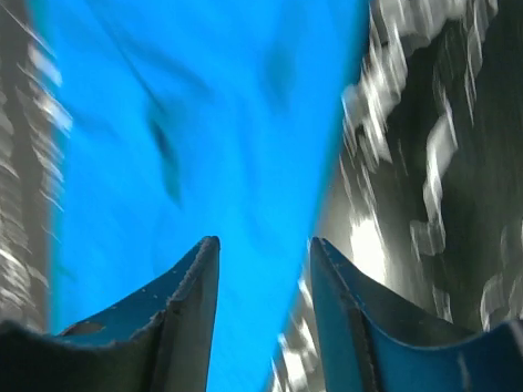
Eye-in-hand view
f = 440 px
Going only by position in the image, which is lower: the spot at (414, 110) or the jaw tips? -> The jaw tips.
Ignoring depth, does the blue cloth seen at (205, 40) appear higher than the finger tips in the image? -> Yep.
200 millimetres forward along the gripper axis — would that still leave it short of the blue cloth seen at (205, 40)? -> Nope.
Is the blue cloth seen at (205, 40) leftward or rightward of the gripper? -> left
